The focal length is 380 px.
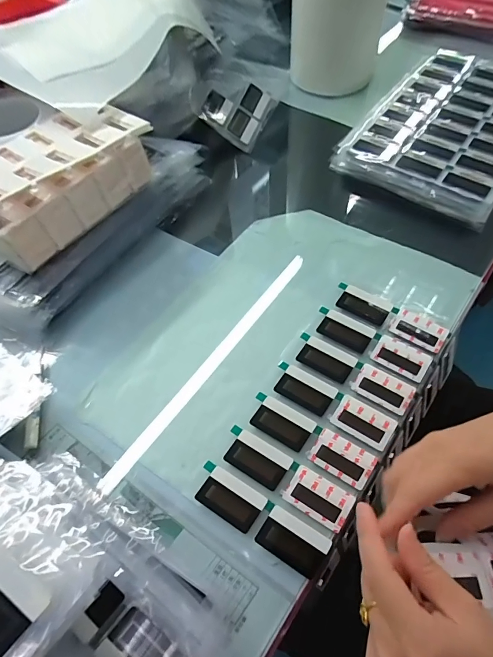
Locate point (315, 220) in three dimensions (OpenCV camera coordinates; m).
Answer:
(0.089, -0.124, 0.496)

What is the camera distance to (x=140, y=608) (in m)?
0.219

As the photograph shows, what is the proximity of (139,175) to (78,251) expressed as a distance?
108mm

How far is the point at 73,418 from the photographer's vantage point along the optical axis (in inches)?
14.13

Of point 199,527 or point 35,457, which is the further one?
point 35,457

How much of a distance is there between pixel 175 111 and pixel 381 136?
27.3 cm

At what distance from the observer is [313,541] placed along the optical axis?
270 millimetres

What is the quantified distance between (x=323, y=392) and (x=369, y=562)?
0.566ft

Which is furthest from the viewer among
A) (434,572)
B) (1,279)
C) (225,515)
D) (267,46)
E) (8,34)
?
(267,46)

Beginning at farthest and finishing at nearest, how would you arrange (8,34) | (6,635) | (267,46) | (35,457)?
(267,46) → (8,34) → (35,457) → (6,635)

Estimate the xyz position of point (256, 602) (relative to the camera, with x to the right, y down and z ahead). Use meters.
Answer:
(0.008, 0.213, 0.253)

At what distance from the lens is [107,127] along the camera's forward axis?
1.434 ft

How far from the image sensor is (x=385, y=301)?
16.16 inches

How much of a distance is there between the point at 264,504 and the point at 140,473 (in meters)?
0.115

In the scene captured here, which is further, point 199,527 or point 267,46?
point 267,46

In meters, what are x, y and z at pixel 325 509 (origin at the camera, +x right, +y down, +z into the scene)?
(0.066, 0.152, 0.284)

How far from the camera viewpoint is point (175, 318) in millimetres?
410

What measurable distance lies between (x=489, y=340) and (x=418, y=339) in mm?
1257

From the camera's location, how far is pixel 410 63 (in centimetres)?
69.9

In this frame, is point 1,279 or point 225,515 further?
point 1,279

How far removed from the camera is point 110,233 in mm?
454

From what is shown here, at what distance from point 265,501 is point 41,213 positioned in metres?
0.336

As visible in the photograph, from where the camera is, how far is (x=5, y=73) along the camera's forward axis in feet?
1.531
